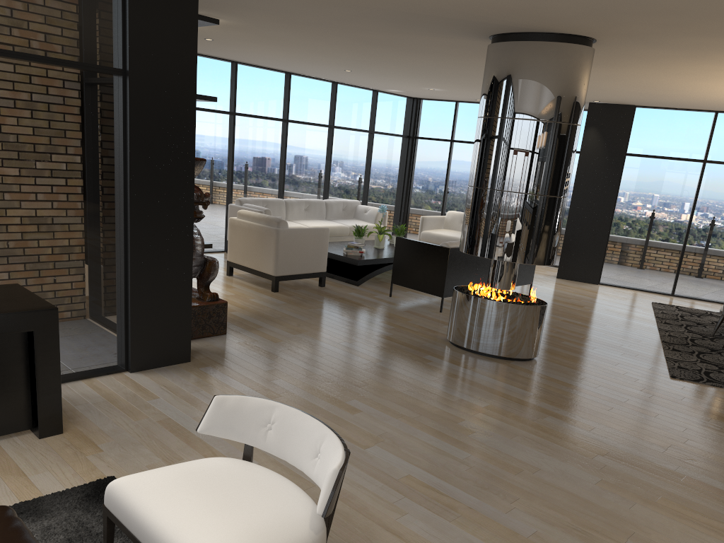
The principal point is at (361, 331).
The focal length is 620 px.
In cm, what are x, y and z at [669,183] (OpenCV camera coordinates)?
(463, -223, 941)

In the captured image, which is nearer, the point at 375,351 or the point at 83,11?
the point at 83,11

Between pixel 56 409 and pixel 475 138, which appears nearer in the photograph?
pixel 56 409

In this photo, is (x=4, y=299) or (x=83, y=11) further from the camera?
(x=83, y=11)

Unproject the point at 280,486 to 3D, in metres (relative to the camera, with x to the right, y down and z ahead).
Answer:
(-0.31, 0.60, 2.41)

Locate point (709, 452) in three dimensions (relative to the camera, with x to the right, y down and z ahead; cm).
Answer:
(232, 81, 416)

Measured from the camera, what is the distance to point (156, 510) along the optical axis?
2.17 m

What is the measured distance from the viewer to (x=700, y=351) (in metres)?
6.61

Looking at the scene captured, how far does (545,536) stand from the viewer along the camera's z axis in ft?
9.91

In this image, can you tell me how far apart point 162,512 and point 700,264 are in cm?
951

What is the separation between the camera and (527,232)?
17.6 ft

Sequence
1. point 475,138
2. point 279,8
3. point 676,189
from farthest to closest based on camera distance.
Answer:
1. point 676,189
2. point 475,138
3. point 279,8

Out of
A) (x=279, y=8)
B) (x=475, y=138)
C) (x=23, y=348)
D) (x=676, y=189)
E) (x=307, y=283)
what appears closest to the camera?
(x=23, y=348)

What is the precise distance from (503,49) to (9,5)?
11.8 feet

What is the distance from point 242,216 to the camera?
768 cm

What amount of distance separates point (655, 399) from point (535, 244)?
5.26 ft

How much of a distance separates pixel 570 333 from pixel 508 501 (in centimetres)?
397

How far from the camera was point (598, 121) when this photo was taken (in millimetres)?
9495

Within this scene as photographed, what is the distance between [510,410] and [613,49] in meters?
3.29

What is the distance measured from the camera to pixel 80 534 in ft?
8.75

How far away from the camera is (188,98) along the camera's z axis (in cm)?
428

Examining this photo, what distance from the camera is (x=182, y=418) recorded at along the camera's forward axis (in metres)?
3.88

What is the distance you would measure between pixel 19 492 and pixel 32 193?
1.87m
